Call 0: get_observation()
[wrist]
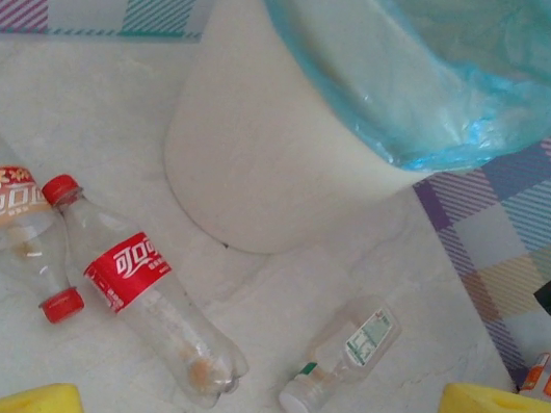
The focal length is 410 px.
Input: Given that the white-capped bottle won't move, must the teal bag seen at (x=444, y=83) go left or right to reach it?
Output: left
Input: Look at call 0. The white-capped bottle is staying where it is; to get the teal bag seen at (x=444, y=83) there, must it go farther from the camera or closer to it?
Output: farther
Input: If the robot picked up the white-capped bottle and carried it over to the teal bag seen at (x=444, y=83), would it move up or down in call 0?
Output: up
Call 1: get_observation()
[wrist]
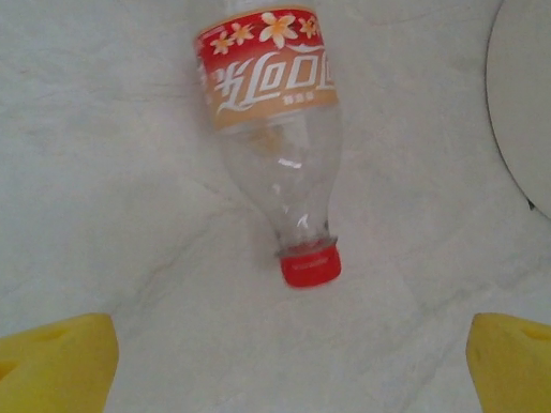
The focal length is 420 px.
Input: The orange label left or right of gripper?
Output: left
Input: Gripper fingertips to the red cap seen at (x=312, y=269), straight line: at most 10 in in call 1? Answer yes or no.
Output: yes
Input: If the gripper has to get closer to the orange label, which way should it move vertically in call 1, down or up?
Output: up
